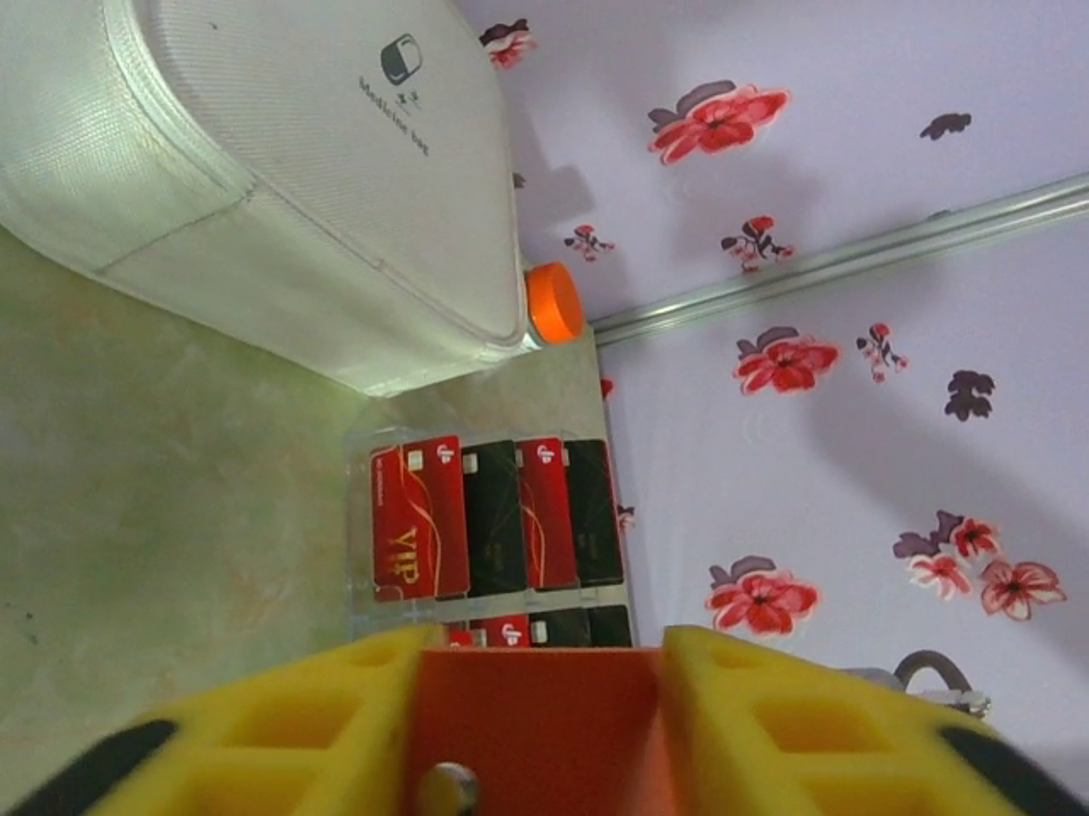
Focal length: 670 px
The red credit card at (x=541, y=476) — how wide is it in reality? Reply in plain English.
Probably around 2.7 centimetres.
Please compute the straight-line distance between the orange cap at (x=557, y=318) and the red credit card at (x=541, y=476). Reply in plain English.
The distance is about 10.0 centimetres.
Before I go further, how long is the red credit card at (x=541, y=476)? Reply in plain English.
About 8.5 centimetres, I think.
